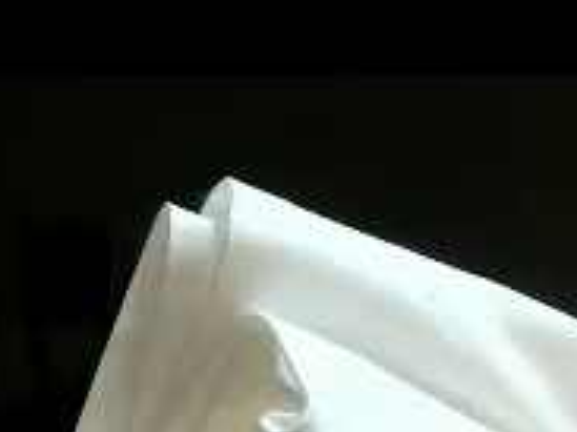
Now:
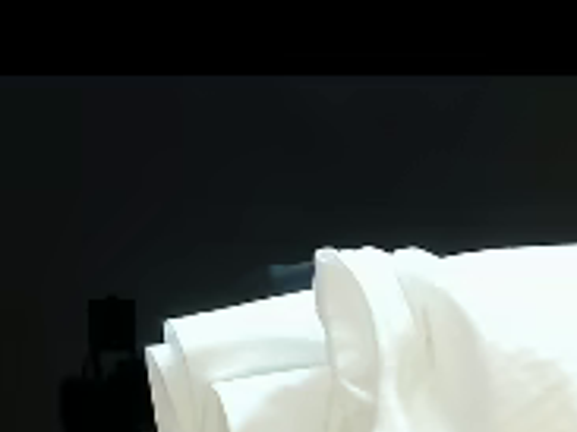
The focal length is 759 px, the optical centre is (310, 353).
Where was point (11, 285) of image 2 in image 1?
out of view
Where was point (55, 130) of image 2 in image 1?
out of view
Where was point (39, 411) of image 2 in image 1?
out of view
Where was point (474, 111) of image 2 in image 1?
out of view
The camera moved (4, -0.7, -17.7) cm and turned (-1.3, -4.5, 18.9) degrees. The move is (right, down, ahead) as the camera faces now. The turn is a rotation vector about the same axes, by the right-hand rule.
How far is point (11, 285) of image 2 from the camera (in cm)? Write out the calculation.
In image 1: out of view, so can't triangulate
Depth by eye ~ 36.4 cm
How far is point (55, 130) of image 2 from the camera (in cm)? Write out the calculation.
In image 1: out of view, so can't triangulate
Depth by eye ~ 36.7 cm
